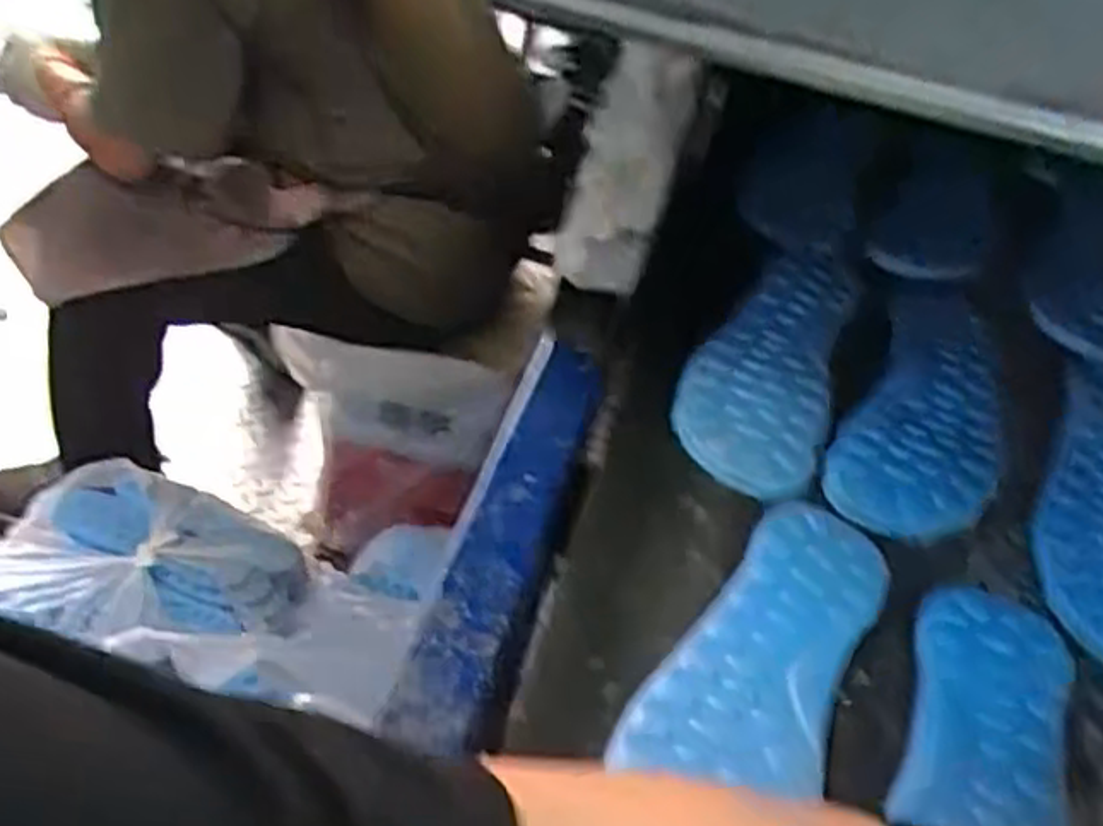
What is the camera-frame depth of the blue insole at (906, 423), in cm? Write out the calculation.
Edges: (912, 293), (912, 543)
True size across the view: about 15.3 cm
Apparent size = 543 - 293 = 250 px
Focal length: about 1120 px
Distance = focal length * true size / apparent size = 1120 * 15.3 / 250 = 68.5 cm
